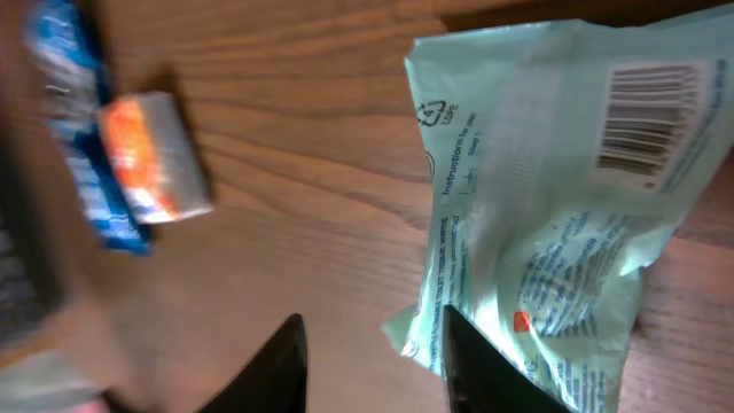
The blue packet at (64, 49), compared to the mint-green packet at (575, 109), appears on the left side in the image.
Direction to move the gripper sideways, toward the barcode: right.
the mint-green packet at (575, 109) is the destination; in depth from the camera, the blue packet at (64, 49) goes closer
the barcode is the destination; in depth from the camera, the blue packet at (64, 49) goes closer
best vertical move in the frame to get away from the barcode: down
